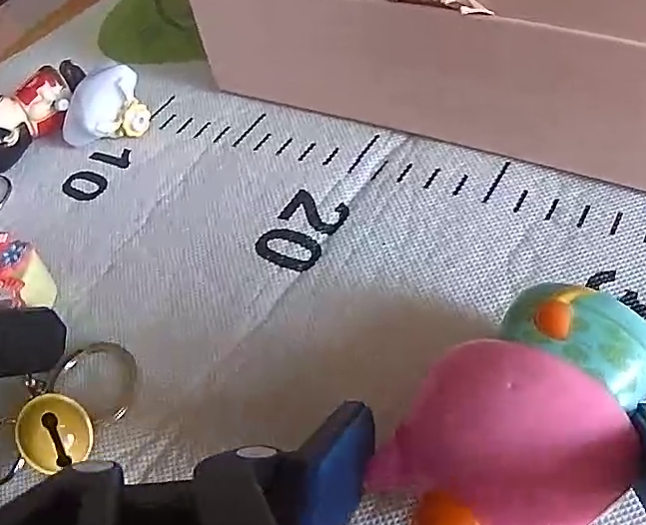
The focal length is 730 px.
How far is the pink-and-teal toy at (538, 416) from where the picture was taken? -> 12.7 centimetres
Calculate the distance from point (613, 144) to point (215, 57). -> 16.0 centimetres
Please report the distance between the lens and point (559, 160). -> 22.3 centimetres
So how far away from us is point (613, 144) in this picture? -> 20.5 centimetres
